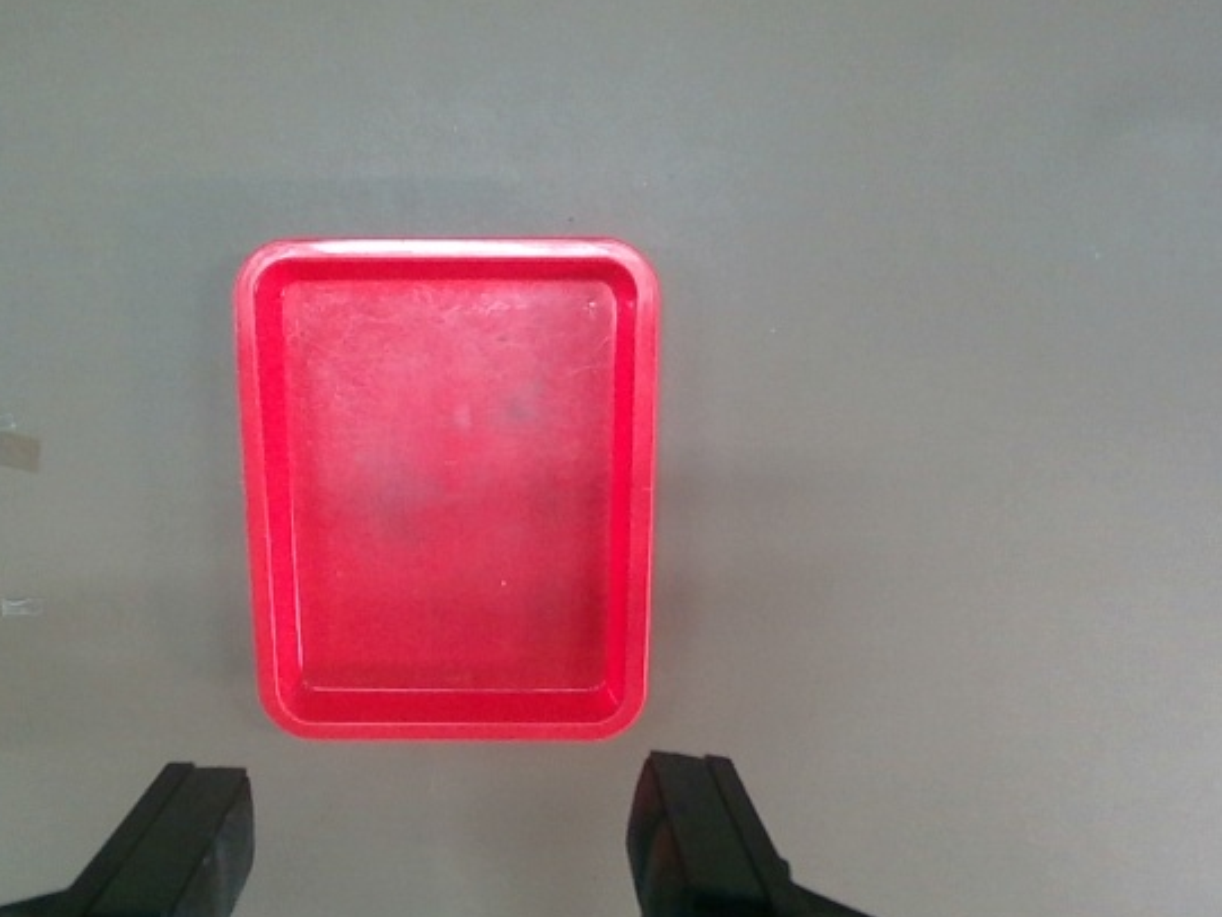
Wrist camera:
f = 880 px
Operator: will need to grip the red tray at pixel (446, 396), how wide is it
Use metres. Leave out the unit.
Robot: 0.263
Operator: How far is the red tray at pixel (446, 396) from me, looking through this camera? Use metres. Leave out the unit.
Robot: 0.582
